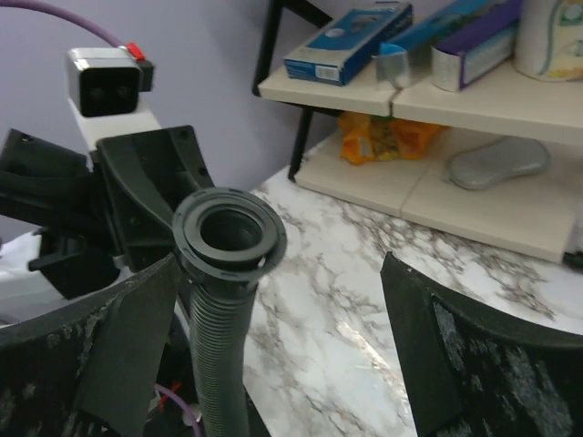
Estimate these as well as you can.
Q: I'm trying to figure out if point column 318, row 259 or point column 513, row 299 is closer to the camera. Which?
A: Point column 513, row 299.
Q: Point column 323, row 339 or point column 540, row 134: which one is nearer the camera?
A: Point column 540, row 134.
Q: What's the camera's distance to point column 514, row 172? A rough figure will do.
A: 56 centimetres.
